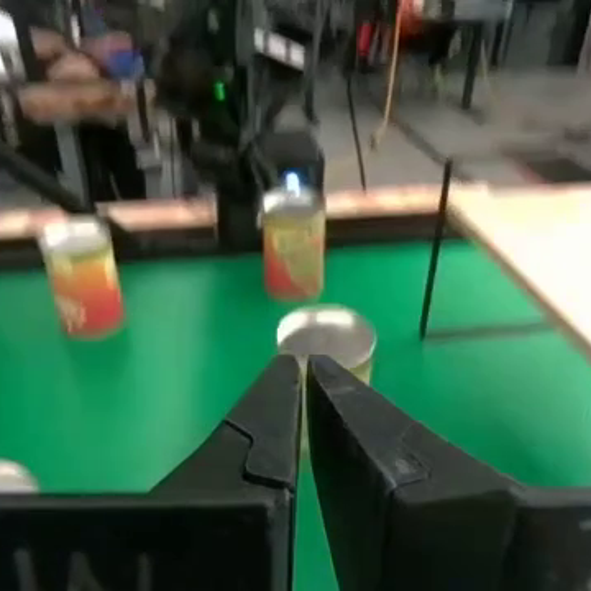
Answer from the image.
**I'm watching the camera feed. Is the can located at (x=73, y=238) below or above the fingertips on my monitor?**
above

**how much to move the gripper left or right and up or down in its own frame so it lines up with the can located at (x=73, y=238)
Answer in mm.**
186 millimetres to the left / 70 millimetres down

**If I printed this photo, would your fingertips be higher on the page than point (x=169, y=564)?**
yes

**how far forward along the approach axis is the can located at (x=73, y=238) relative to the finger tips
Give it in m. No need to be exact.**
0.39 metres

